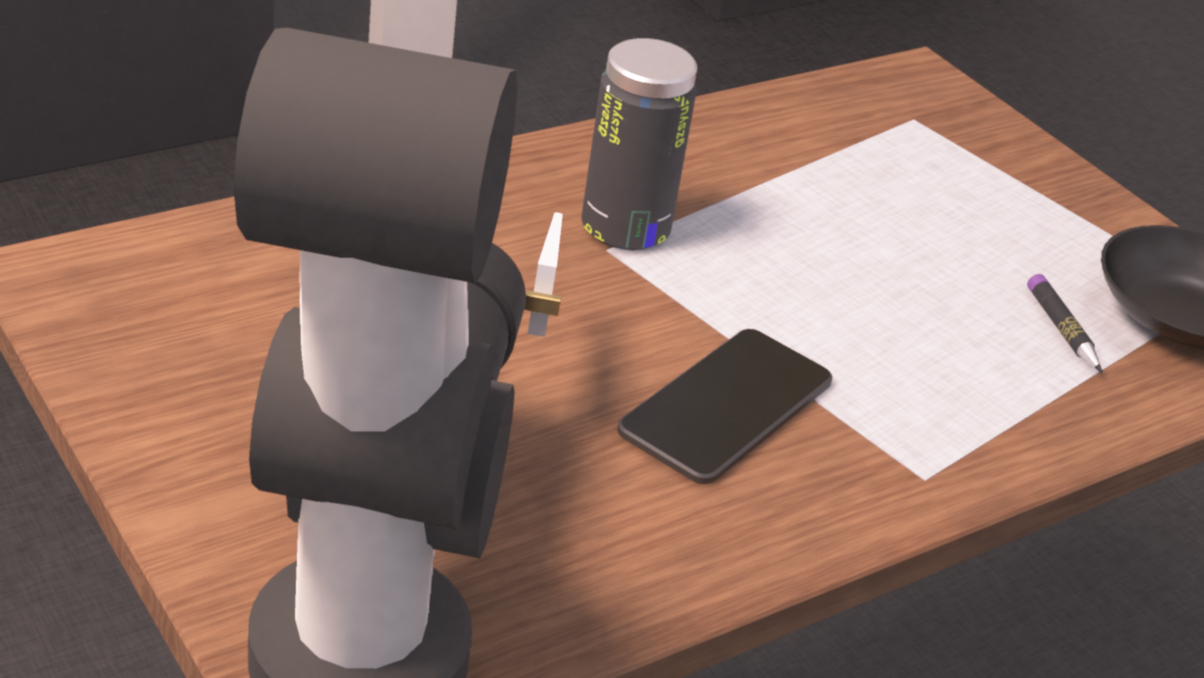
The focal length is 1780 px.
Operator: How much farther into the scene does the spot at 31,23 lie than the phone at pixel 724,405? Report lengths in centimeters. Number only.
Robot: 129.4
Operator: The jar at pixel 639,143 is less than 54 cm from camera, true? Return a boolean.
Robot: False
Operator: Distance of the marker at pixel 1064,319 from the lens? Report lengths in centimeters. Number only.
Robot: 127.3
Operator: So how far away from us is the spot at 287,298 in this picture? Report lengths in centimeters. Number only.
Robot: 119.8
